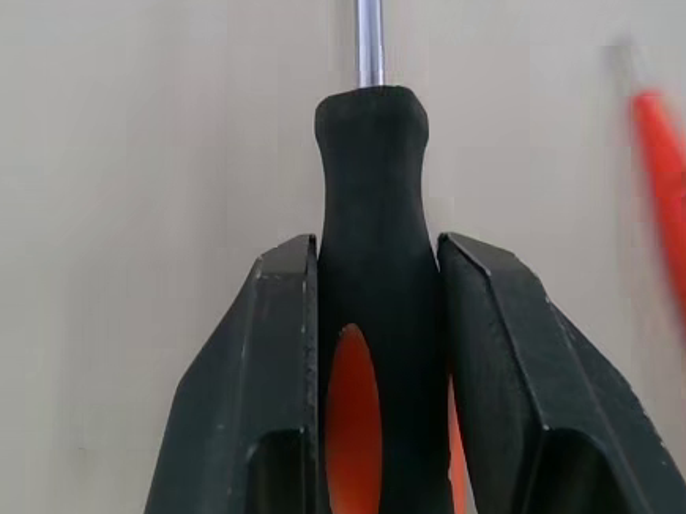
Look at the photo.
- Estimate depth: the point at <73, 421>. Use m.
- The point at <73, 421> has a depth from the camera of 0.118 m.
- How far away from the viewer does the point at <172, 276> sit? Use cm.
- The point at <172, 276> is at a depth of 13.0 cm.
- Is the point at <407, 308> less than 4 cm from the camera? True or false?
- False
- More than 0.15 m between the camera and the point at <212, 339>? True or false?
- False
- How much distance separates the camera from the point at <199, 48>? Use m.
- From the viewpoint of this photo, the point at <199, 48> is 0.153 m away.
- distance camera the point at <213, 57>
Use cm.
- From where the picture was taken, the point at <213, 57> is about 15.3 cm away.
